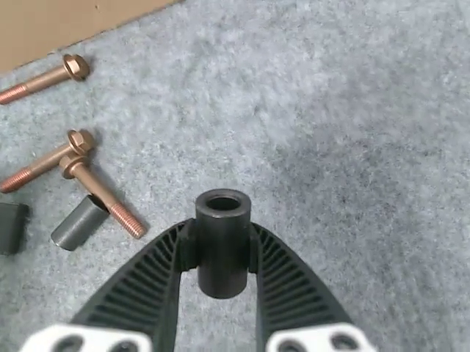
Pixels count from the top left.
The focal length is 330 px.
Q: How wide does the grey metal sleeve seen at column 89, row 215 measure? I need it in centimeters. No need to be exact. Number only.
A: 2
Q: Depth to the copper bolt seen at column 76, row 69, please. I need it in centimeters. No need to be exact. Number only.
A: 24
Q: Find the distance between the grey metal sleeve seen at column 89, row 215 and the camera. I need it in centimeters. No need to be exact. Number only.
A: 21
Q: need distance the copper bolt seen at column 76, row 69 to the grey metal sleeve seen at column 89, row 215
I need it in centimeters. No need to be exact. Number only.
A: 11
